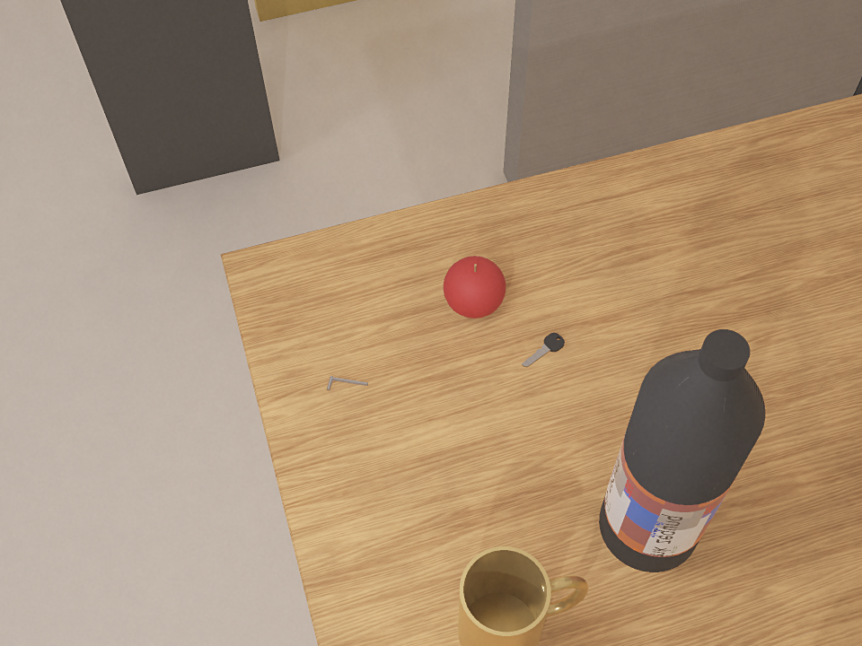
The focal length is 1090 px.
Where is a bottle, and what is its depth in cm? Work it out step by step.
Position in the image: (681, 452)
Opposite edges: (627, 430), (740, 468)
Size in pixels = √((740 − 627)² + (468 − 430)²) = 119 px
Actual size ≈ 8.4 cm
Distance = focal length × actual size ÷ size in pixels = 1090 × 8.4 ÷ 119 = 76.9 cm
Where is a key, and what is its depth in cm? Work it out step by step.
Position in the image: (546, 348)
Opposite edges: (522, 366), (561, 336)
Size in pixels = √((561 − 522)² + (366 − 336)²) = 49 px
Actual size ≈ 4.9 cm
Distance = focal length × actual size ÷ size in pixels = 1090 × 4.9 ÷ 49 = 109.0 cm
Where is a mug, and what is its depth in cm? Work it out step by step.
Position in the image: (510, 598)
Opposite edges: (459, 596), (584, 596)
Size in pixels = 584 − 459 = 125 px
Actual size ≈ 10.1 cm
Distance = focal length × actual size ÷ size in pixels = 1090 × 10.1 ÷ 125 = 88.1 cm
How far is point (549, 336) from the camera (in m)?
1.061
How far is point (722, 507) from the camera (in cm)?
97.1
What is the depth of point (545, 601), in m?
0.828
